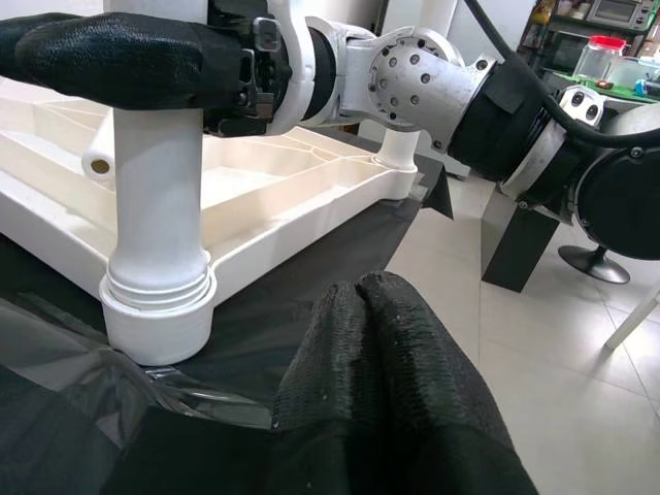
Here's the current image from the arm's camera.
pixel (185,185) camera distance ... 186 mm
pixel (449,97)-to-pixel (396,197) depth gap ... 262 mm
pixel (185,295) distance to camera ... 205 mm
nearer the camera, pixel (71,131) or pixel (263,305) ... pixel (263,305)
pixel (376,184) distance to camera ... 435 mm
Distance (pixel (71,131), pixel (185,185)) ... 264 mm
pixel (376,184) to pixel (396,197) dist ... 47 mm
